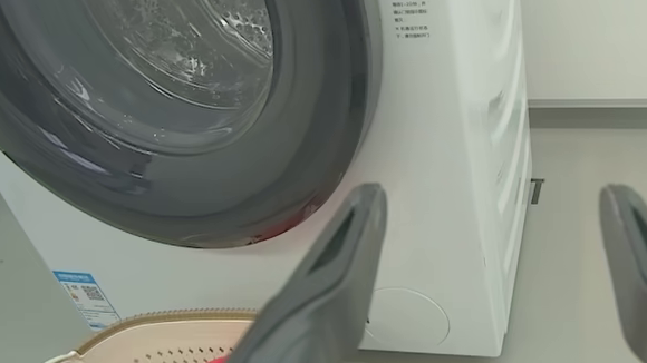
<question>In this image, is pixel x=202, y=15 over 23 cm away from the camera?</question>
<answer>yep</answer>
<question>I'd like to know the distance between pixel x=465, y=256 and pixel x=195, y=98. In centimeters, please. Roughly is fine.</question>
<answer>32</answer>
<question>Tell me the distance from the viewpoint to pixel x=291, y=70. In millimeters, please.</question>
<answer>483</answer>
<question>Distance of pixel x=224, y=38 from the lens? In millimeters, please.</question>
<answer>563</answer>
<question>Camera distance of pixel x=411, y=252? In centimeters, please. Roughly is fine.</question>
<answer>59</answer>
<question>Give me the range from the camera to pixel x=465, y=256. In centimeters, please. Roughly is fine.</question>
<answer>57</answer>
